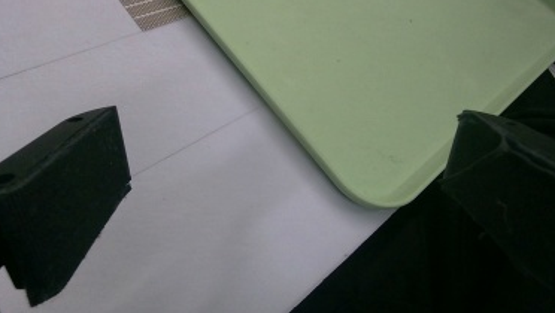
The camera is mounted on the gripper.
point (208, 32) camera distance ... 23 cm.
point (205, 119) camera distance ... 20 cm.
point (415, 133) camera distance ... 24 cm.
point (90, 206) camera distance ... 7 cm.
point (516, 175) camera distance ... 7 cm.
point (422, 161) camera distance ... 23 cm.
